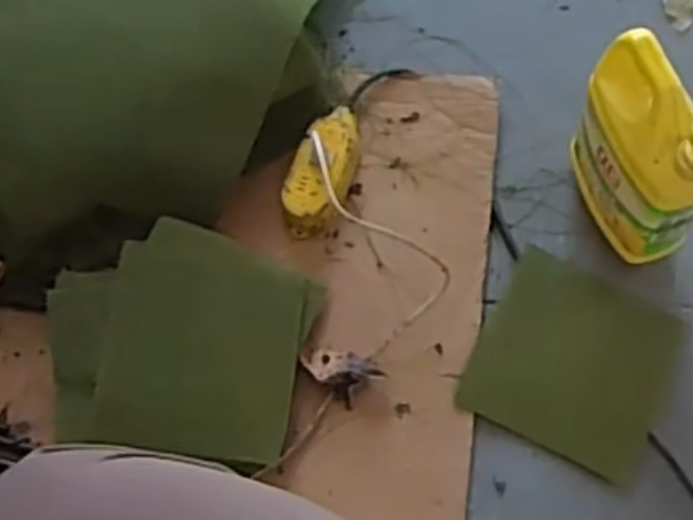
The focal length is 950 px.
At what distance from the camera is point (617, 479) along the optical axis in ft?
2.790

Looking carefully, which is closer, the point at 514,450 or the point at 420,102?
the point at 514,450

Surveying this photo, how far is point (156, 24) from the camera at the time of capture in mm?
955

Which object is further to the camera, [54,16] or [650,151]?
[54,16]

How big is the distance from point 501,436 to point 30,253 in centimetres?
48.0

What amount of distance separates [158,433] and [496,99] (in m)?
0.479

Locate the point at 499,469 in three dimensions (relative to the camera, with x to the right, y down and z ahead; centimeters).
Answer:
(14.1, 19.4, 86.6)

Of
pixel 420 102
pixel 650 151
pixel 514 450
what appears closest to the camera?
pixel 650 151

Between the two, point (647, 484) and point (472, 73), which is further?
point (472, 73)

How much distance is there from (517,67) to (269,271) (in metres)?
0.345

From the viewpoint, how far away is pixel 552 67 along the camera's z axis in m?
1.007

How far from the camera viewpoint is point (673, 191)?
77.1 centimetres

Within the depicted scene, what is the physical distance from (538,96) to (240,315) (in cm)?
38.6

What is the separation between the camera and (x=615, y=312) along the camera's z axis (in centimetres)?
90.7

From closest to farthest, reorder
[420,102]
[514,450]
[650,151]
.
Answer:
1. [650,151]
2. [514,450]
3. [420,102]

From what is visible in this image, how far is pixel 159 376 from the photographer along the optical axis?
0.901 m

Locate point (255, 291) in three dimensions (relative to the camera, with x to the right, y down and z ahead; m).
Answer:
(-0.088, 0.031, 0.937)

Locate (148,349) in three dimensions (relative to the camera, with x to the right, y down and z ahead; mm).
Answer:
(-184, 84, 913)

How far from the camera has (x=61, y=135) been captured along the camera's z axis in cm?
93.1

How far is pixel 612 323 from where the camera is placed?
0.902 metres

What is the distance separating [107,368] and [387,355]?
26.0cm

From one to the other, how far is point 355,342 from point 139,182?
26.2 cm

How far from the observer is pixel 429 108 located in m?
1.004
